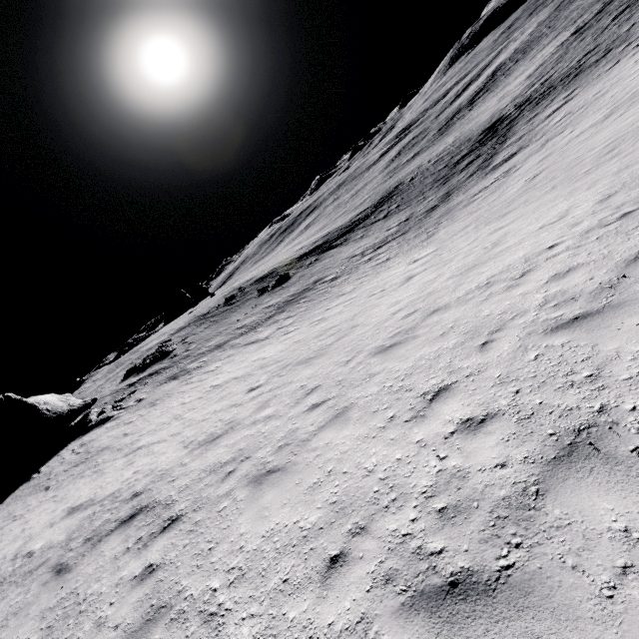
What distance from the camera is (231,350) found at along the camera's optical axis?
2208cm

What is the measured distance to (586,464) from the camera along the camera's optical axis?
115 inches

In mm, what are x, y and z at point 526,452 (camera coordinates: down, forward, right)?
(1406, 3369, 2185)

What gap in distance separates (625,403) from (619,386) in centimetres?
27

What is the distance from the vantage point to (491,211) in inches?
661

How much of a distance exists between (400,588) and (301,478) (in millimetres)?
2634

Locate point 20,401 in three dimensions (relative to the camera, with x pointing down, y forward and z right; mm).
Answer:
(5112, 19828, -18558)

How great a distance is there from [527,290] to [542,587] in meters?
5.64

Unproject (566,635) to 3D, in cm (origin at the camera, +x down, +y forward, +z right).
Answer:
(206, 208, 161)

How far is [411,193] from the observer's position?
36.3 m

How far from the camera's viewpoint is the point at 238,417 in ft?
33.3

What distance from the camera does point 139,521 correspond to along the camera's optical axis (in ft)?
24.2

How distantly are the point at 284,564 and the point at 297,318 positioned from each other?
18251 mm

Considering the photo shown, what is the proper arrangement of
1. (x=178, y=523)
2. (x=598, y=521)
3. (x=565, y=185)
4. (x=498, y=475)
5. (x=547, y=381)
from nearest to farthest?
1. (x=598, y=521)
2. (x=498, y=475)
3. (x=547, y=381)
4. (x=178, y=523)
5. (x=565, y=185)

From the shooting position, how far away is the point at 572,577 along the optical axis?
2.31 m

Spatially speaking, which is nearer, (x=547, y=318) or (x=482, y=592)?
(x=482, y=592)

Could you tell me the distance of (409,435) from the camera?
4684 mm

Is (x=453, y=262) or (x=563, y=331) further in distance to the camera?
(x=453, y=262)

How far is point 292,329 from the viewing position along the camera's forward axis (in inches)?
752

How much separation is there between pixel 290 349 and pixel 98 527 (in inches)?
348

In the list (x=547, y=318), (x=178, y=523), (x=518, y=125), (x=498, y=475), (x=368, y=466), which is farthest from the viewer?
(x=518, y=125)

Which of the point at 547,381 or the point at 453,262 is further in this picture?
the point at 453,262

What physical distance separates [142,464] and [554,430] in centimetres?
1205
